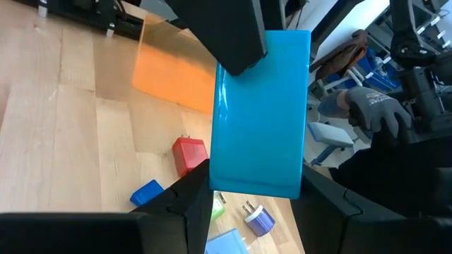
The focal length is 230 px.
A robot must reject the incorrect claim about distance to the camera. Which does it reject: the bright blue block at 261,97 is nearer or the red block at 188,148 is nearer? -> the red block is nearer
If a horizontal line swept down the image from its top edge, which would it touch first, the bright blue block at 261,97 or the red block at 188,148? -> the bright blue block
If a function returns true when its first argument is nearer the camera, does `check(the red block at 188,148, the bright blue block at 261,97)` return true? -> no
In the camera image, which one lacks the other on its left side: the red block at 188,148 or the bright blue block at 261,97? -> the red block
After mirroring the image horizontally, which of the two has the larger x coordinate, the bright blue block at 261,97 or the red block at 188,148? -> the red block
